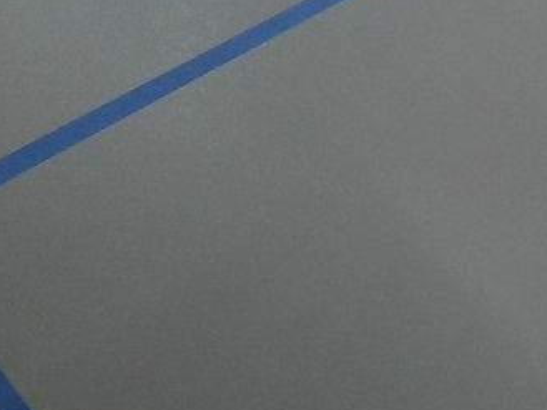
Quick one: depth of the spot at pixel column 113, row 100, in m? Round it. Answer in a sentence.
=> The spot at pixel column 113, row 100 is at a depth of 0.35m.
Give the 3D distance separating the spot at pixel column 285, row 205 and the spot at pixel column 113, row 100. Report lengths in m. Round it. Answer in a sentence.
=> The 3D distance between the spot at pixel column 285, row 205 and the spot at pixel column 113, row 100 comes to 0.09m.
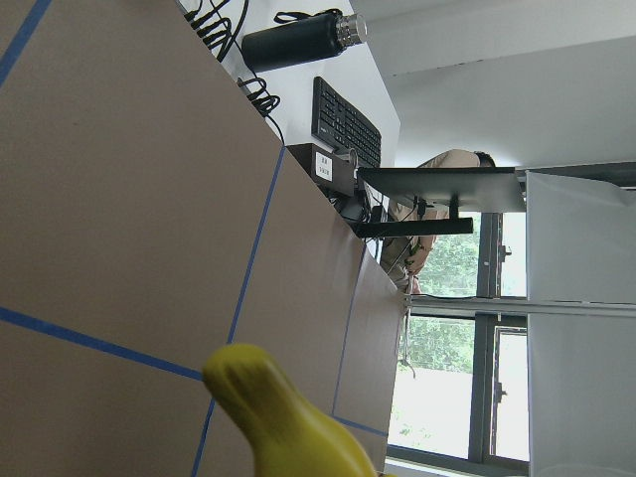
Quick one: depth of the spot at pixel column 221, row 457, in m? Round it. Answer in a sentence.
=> The spot at pixel column 221, row 457 is at a depth of 0.63m.
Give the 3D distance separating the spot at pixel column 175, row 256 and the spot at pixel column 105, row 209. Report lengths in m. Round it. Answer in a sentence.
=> The 3D distance between the spot at pixel column 175, row 256 and the spot at pixel column 105, row 209 comes to 0.11m.
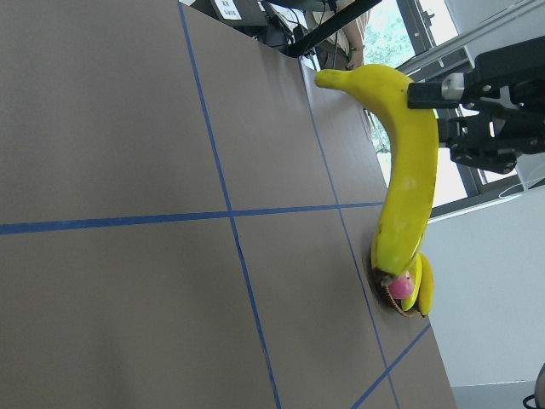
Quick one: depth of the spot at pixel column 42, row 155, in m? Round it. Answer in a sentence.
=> The spot at pixel column 42, row 155 is at a depth of 0.43m.
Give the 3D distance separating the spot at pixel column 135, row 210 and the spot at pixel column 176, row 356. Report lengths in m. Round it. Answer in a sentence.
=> The 3D distance between the spot at pixel column 135, row 210 and the spot at pixel column 176, row 356 comes to 0.19m.
